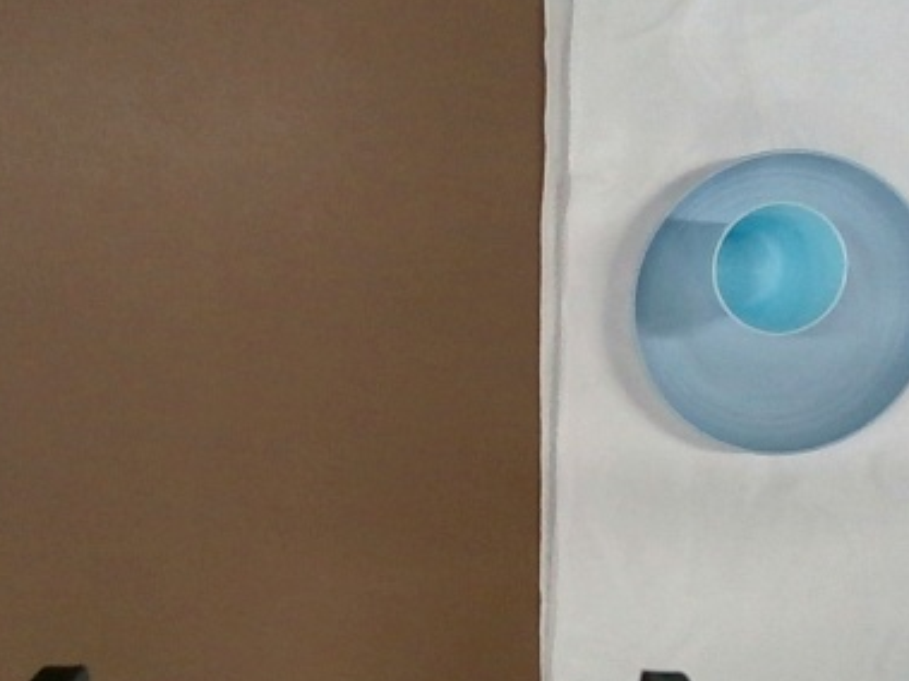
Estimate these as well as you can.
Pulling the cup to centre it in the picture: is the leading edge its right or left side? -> Left.
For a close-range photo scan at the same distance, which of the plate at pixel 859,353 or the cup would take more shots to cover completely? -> The plate.
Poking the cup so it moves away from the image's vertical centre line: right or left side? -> Left.
